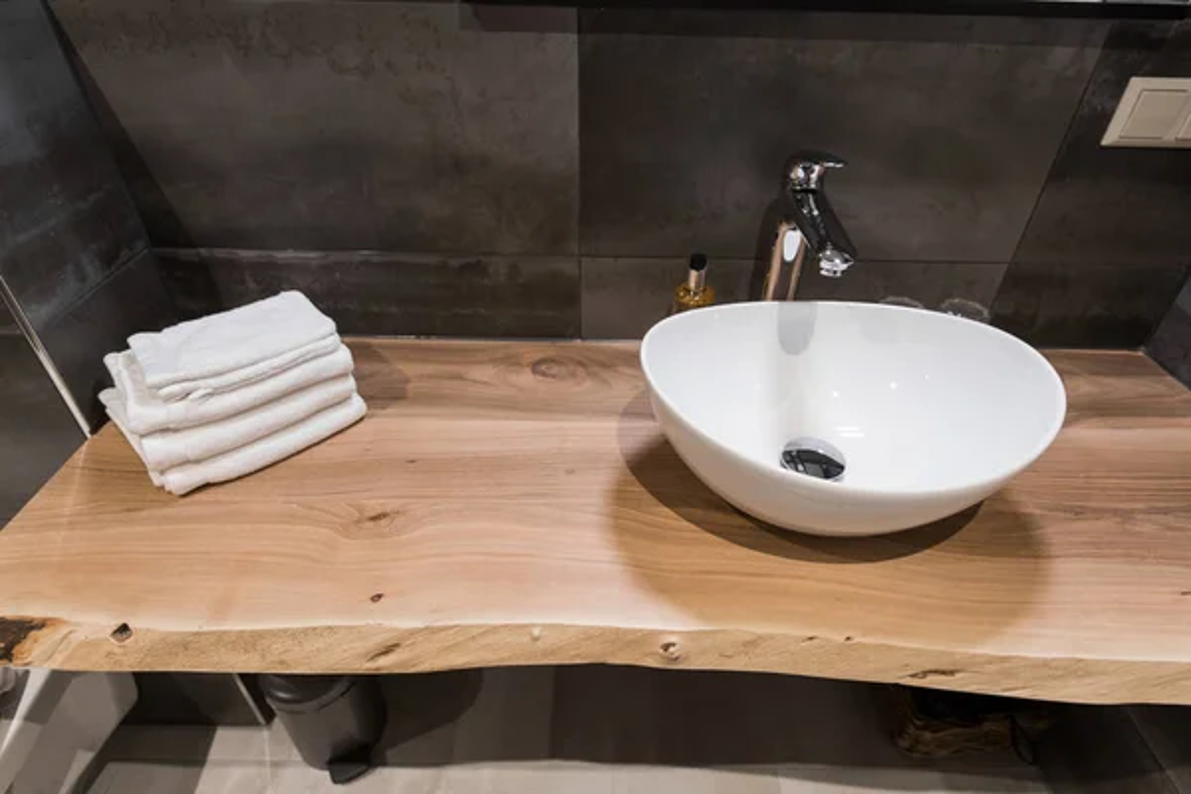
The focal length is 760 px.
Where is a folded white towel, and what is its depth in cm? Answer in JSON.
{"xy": [255, 449], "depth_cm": 75.9}
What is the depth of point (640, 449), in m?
0.799
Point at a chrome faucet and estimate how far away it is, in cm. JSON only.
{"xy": [806, 227], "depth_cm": 75.9}
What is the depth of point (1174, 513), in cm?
73.6
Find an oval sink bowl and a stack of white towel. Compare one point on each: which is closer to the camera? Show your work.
Oval sink bowl: at (848, 409), depth ≈ 83.7 cm
Stack of white towel: at (233, 392), depth ≈ 73.3 cm
Depths: 73.3 < 83.7
Closer to the camera: stack of white towel
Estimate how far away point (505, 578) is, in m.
0.665
